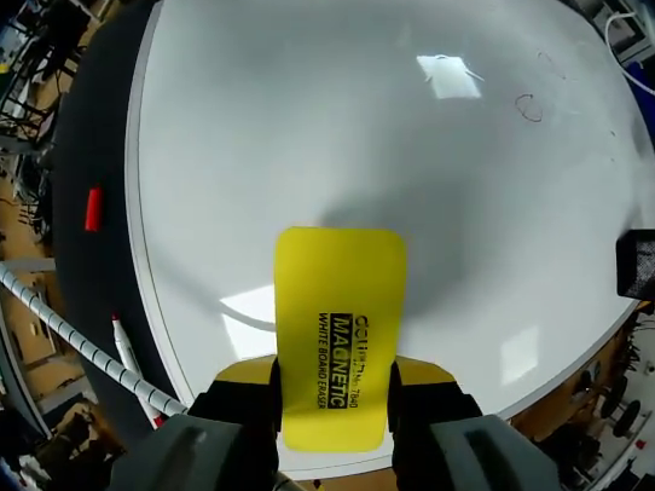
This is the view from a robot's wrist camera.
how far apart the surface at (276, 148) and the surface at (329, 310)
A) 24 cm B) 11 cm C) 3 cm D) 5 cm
B)
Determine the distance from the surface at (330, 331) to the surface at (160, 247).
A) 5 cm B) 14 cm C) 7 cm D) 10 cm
B)
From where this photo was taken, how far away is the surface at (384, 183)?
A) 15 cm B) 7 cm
A)
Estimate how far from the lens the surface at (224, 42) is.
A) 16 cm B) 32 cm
A)
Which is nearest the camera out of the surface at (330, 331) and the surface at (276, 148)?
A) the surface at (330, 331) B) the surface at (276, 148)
A)
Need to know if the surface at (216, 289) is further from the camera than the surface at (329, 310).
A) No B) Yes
B)
